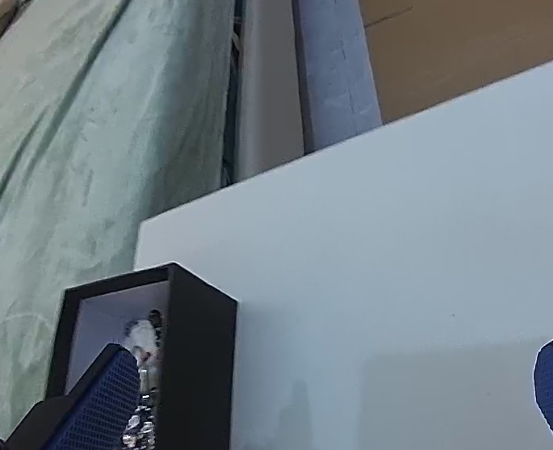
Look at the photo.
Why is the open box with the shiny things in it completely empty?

It isn't empty; there are some shiny silvery and white items inside it.

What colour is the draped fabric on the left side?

The draped fabric is pale green.

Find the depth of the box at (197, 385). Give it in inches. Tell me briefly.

10.0 in or so.

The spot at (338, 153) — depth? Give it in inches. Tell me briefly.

Around 12.6 in.

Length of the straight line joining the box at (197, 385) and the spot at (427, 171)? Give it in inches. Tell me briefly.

Best guess: 6.9 in.

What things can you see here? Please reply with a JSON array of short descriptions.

["open box with shiny items inside", "smooth flat surface", "draped cloth", "brown cardboard-like panel", "textured gripper fingers"]

